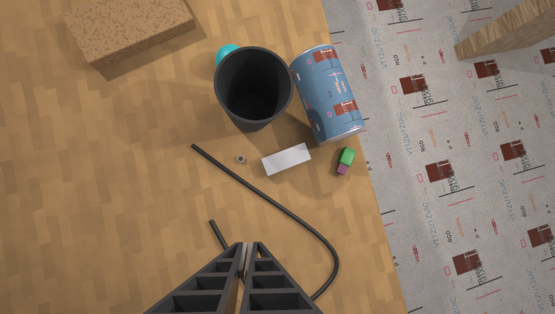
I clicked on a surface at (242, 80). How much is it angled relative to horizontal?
83°.
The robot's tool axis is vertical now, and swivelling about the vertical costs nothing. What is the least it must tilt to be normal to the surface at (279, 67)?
83°.
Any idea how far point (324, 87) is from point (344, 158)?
107 millimetres.
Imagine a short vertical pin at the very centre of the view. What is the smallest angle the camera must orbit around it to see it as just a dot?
11°.
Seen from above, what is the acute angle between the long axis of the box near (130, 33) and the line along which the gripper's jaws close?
29°.
